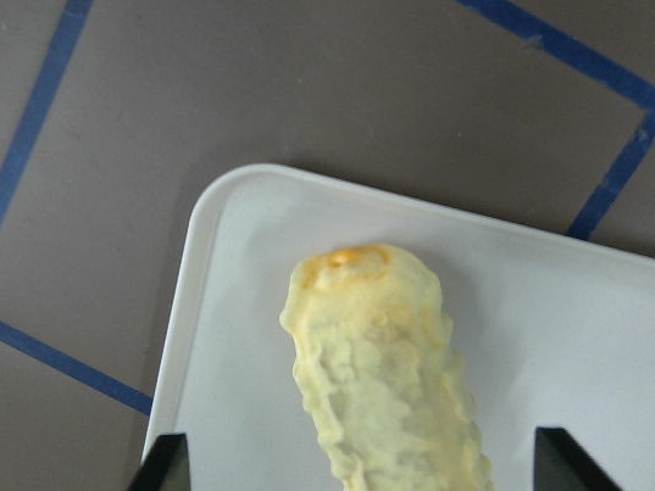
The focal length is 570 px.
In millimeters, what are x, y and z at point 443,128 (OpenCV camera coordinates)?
(49, -50, 242)

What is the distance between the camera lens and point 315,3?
232mm

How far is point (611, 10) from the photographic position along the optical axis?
0.748 feet

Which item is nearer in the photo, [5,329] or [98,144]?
[98,144]

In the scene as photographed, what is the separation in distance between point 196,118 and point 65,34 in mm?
66

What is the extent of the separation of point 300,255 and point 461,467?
11.1 cm

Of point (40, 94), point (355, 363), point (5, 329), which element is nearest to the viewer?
point (355, 363)

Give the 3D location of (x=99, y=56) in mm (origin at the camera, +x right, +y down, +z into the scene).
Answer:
(-98, -81, 241)

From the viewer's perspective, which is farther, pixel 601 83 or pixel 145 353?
pixel 145 353

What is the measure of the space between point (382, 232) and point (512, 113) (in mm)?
74

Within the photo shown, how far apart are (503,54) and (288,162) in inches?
3.93

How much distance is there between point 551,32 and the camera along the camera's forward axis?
23.1 cm

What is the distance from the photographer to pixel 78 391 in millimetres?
280

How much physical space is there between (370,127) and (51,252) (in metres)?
0.158

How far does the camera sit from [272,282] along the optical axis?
0.260 m

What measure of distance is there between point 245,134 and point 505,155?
0.112 metres

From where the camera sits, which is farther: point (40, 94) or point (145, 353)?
point (145, 353)

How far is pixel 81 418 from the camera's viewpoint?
0.283 m

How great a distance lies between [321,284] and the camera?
8.97 inches

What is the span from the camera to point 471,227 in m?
0.248

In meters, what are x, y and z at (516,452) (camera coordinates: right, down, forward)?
(0.090, 0.099, 0.273)

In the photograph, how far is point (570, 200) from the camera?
9.71 inches

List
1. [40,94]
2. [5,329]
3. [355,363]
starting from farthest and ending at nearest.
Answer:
[5,329]
[40,94]
[355,363]
